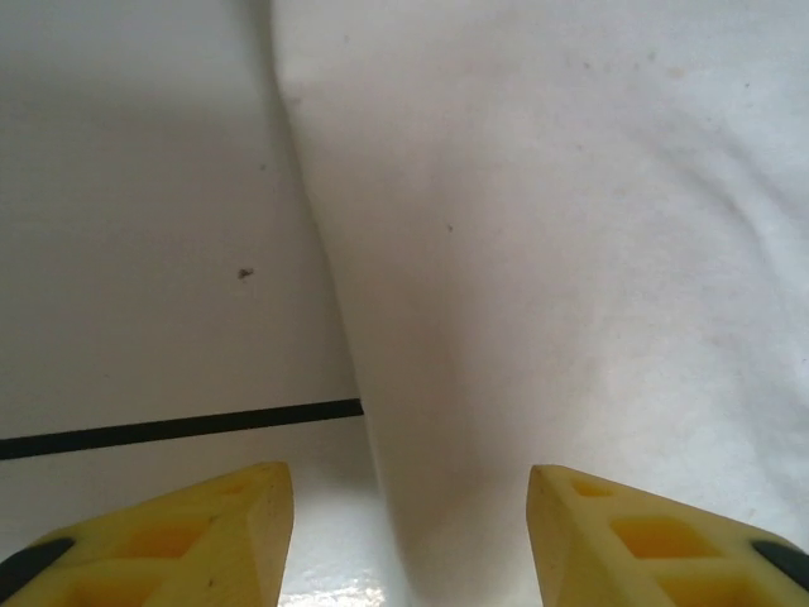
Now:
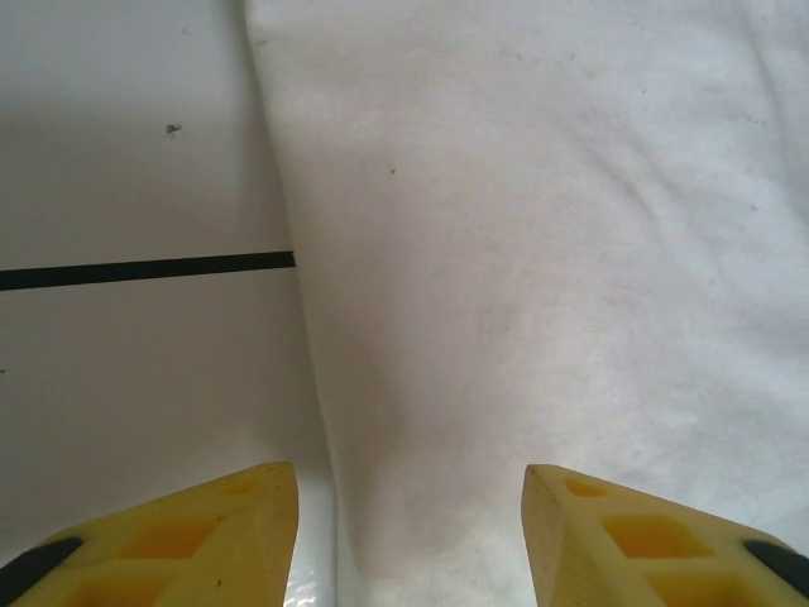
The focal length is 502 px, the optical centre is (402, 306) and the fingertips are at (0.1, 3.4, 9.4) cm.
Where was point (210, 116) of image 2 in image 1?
[284, 255]
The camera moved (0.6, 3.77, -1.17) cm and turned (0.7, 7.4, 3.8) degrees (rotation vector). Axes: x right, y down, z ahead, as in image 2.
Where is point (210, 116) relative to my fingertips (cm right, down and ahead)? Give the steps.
Same point in image 1: (284, 255)
Lens distortion: small
With the camera's turn undone = (284, 255) rotated by (-0.7, -7.4, -3.8) degrees = (210, 270)
Parallax in y = 270 − 116 = 154 px
Pixels from centre = 270 − 306 = -36 px
Depth = (focal length × move down − pixels from centre × move ahead) / parallax = (502 × 3.77 − (-36) × (-1.17)) / 154 = (1892.54 − 42.12) / 154 = 1850.42 / 154 = 12.0 cm
Right of the camera = (x − centre x) × depth / focal length = (210 − 402) × 12.0 / 502 = -4.6 cm
Down from the camera = (y − centre y) × depth / focal length = (116 − 306) × 12.0 / 502 = -4.5 cm
Offset = (right, down, depth) − fingertips = (-4.6, -4.5, 12.0) − (0.1, 3.4, 9.4) = (-4.7, -7.9, 2.6) cm
Between the fingers? no
